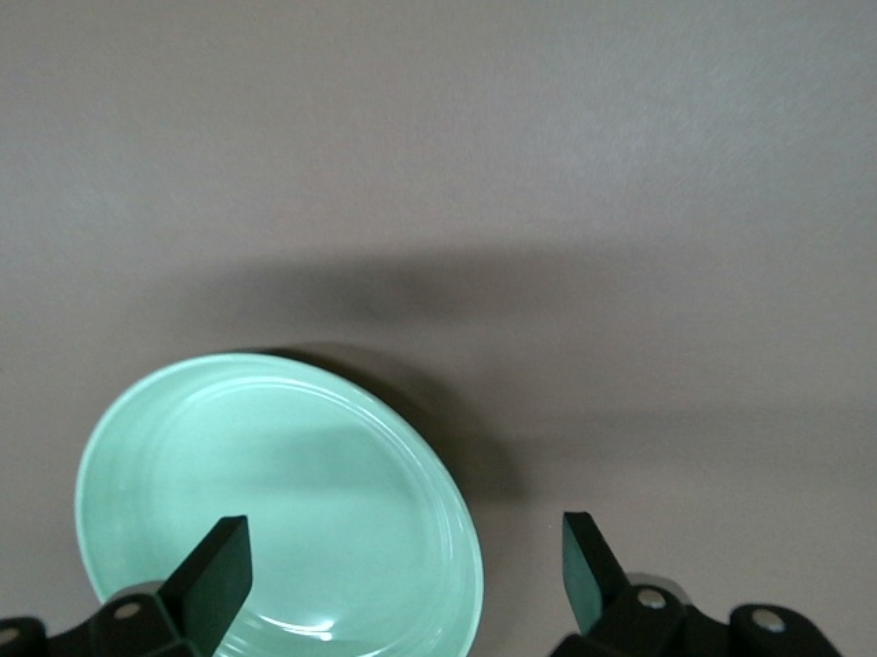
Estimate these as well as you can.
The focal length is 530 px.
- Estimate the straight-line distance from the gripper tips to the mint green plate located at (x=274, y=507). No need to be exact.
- Around 5 inches.
